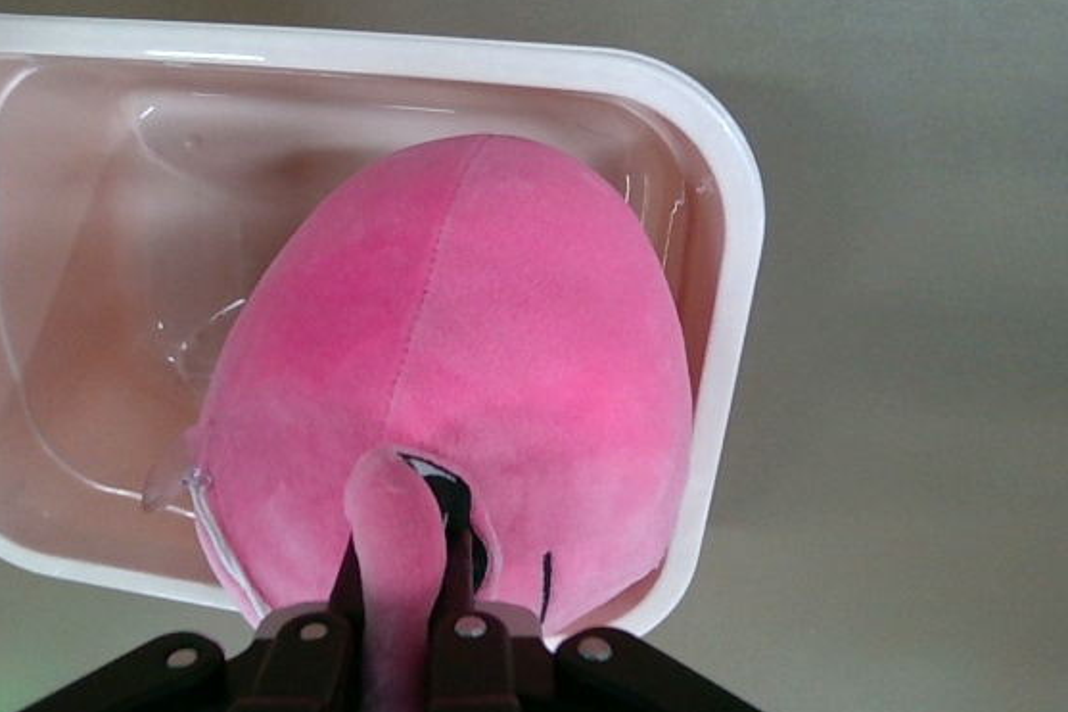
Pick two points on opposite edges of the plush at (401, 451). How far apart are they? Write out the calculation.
Real size ≈ 14.9 cm
Endpoints: (226, 586), (655, 256)
Size in pixels = √((655 - 226)² + (586 - 256)²) = 541 px
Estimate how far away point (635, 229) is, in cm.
23.1
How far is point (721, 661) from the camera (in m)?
0.462
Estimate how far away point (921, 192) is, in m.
0.358
